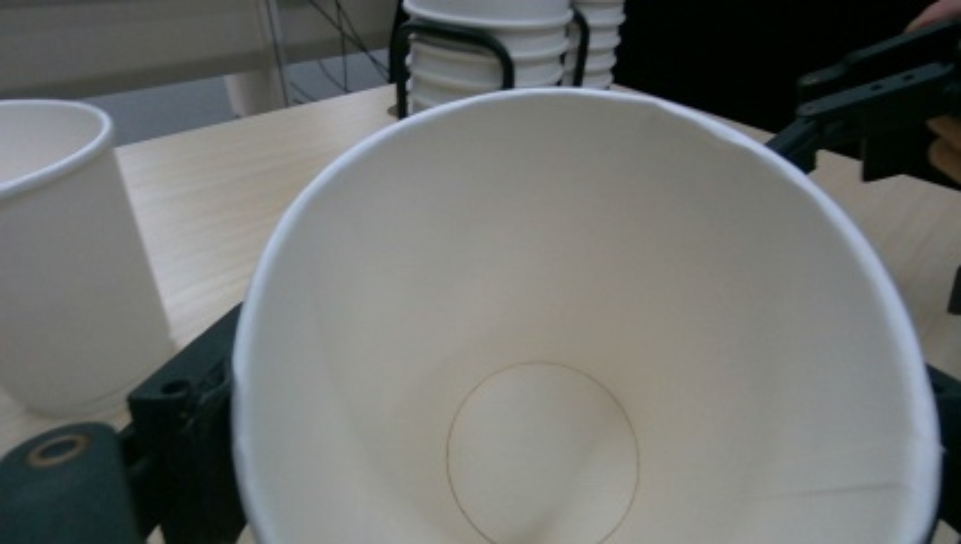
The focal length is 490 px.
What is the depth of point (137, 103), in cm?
193.0
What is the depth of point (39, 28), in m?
1.247
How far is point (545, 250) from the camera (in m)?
0.103
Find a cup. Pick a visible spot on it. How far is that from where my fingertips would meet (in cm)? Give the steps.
Where the fingertips would meet: at (522, 304), depth ~ 11.4 cm
Cup: at (84, 329), depth ~ 18.5 cm
Ahead = object depth - fingertip depth = 18.5 - 11.4 = 7.1 cm
Right of the fingertips ~ -16.0 cm
Down from the fingertips ~ 1.4 cm
Distance = sqrt(ahead**2 + right**2 + down**2) = sqrt(7.1**2 + (-16.0)**2 + 1.4**2) = 17.6 cm
